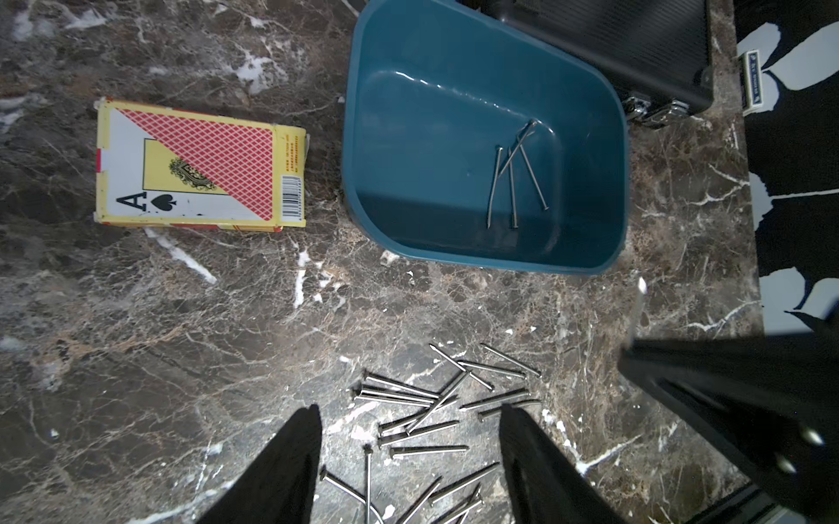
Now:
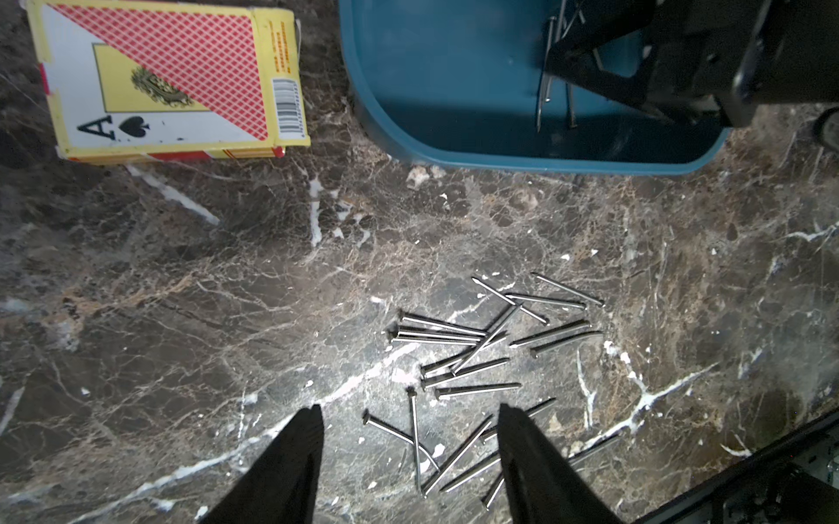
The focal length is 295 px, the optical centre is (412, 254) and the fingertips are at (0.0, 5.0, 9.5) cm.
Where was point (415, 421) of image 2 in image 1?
[368, 479]
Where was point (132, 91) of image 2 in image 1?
[168, 175]
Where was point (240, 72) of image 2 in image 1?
[257, 168]
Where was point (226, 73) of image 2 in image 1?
[246, 167]
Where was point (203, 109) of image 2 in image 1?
[223, 193]
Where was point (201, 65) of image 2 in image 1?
[227, 160]
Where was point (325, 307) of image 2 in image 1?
[298, 363]
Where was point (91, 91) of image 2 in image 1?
[135, 173]
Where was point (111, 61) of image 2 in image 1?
[156, 152]
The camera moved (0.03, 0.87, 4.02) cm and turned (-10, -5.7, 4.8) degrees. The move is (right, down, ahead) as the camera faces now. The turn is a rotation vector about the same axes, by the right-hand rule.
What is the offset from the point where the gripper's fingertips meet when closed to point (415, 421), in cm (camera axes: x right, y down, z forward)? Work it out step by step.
Same point in image 1: (368, 479)
Lens distortion: small, but non-square pixels can throw off triangulation
Depth by eye ≈ 20.7 cm
Right of the camera ≈ 0.2 cm
Down from the camera ≈ 11.0 cm
Offset = (right, down, depth) − fingertips = (0.2, 11.0, 20.7) − (0.0, 5.0, 9.5) = (0.2, 6.0, 11.2) cm
Is that point where the fingertips would close? no
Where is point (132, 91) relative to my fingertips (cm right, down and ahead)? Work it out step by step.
Same point in image 1: (168, 175)
Lens distortion: small
With the camera's turn undone = (168, 175) rotated by (10, 5.7, -4.8) degrees = (195, 145)
Shift in x = 195 − 132 = 63 px
Pixels from centre = 195 − 412 = -217 px
Depth = (focal length × move right − pixels from centre × move ahead) / shift = (295 × 0.03 − (-217) × 4.02) / 63 = (8.85 − (-872.34)) / 63 = 881.19 / 63 = 14.0 cm
Right of the camera ≈ -13.3 cm
Down from the camera ≈ -7.3 cm
Offset = (right, down, depth) − fingertips = (-13.3, -7.3, 14.0) − (0.0, 5.0, 9.5) = (-13.3, -12.3, 4.5) cm
Is that point where the fingertips would close? no
